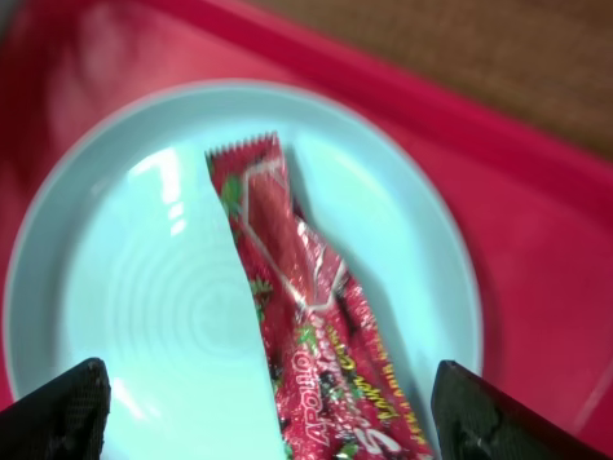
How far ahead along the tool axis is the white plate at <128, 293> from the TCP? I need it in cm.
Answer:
8.1 cm
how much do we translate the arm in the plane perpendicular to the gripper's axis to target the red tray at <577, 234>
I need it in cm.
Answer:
right by 11.0 cm, up by 0.6 cm
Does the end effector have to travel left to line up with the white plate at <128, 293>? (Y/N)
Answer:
Y
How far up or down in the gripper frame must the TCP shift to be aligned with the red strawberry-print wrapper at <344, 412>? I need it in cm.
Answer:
down by 5.2 cm
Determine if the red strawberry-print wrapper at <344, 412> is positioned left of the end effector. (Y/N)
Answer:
N
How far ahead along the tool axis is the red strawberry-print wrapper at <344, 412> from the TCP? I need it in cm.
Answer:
3.7 cm
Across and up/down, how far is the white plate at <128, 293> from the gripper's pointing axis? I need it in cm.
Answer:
left by 6.2 cm, down by 3.1 cm
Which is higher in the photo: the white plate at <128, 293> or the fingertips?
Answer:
the white plate at <128, 293>
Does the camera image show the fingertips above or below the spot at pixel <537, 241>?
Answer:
below
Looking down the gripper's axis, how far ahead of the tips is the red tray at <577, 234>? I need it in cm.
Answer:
6.4 cm
